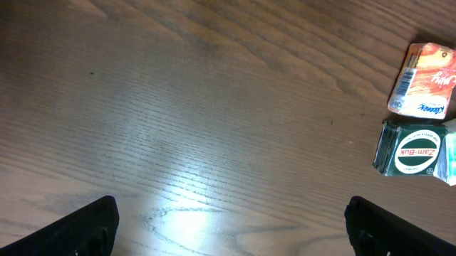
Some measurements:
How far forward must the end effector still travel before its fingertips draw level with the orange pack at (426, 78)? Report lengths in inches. About 6.4 inches
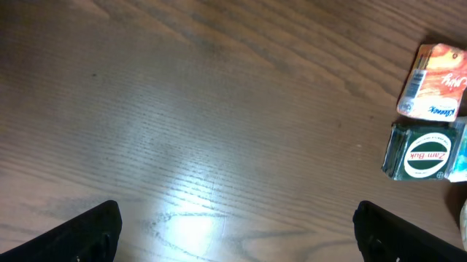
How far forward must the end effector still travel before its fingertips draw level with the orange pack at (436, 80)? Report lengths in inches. About 6.4 inches
